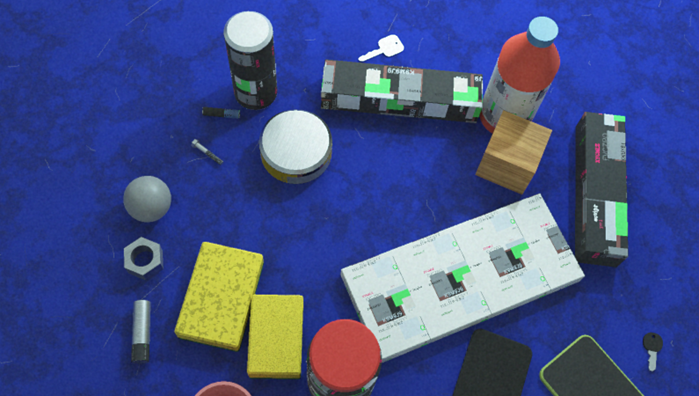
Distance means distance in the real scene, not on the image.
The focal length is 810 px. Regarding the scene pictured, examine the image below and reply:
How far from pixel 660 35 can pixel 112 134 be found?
0.712 meters

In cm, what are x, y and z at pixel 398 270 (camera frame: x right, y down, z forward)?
(5.4, 8.0, 89.0)

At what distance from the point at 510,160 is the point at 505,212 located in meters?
0.061

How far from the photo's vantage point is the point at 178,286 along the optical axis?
0.895 metres

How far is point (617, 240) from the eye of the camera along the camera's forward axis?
89.6 cm

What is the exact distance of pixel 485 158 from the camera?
0.921 meters

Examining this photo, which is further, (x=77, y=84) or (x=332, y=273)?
(x=77, y=84)

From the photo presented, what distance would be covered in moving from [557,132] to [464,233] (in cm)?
19.3

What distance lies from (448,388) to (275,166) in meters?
0.312

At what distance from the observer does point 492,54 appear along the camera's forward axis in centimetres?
103.3

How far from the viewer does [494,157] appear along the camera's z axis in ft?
2.982

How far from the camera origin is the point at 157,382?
0.853 meters

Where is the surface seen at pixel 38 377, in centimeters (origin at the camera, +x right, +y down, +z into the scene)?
(-32.7, 18.8, 85.0)

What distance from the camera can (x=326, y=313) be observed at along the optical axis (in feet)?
2.918

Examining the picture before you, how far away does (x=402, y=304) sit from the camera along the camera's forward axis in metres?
0.875

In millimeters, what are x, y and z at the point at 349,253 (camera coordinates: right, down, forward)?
(0, 63, 919)

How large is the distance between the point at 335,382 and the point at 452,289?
8.11 inches

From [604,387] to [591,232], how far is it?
169 millimetres

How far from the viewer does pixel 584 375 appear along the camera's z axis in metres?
0.866
